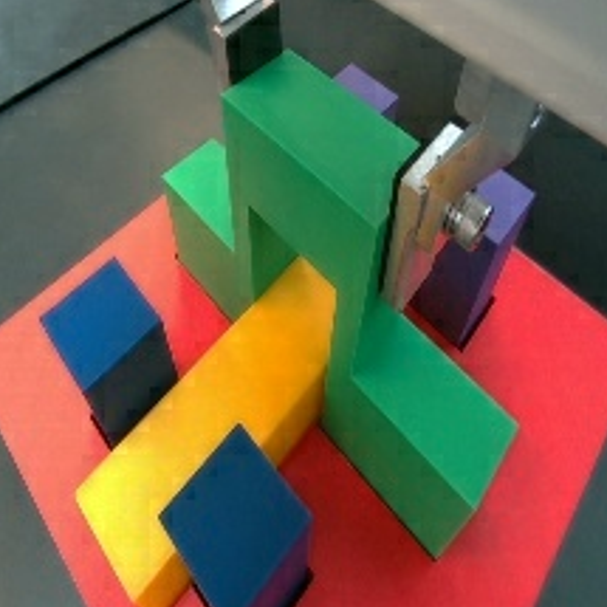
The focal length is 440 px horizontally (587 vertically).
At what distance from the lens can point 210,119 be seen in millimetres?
366

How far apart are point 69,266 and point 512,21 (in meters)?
0.298

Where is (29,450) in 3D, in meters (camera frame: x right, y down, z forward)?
(-0.115, 0.046, 0.183)

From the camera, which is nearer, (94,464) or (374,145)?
(374,145)

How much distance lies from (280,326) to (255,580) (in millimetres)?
82

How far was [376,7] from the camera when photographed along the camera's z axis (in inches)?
12.86

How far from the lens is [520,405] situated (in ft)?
0.646

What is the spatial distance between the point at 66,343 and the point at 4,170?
0.859 feet

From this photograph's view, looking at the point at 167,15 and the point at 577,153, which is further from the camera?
the point at 167,15

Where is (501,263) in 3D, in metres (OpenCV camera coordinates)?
(0.087, -0.013, 0.194)

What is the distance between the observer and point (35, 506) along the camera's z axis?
22.5 cm

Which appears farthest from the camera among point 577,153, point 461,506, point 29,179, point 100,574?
point 29,179

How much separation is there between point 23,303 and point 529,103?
11.74 inches

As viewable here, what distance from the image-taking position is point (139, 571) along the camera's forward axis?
13.8 cm

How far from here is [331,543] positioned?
0.169 meters

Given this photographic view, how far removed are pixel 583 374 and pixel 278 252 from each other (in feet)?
0.485

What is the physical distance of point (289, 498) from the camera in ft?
0.396

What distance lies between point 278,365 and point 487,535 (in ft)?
0.313

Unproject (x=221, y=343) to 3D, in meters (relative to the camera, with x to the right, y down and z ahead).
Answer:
(-0.033, 0.012, 0.175)

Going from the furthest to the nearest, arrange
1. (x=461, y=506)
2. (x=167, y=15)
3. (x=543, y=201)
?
(x=167, y=15), (x=543, y=201), (x=461, y=506)

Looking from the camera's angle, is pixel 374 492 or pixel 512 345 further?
pixel 512 345

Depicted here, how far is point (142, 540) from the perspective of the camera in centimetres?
14.2

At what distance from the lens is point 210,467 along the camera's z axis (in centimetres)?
12.3
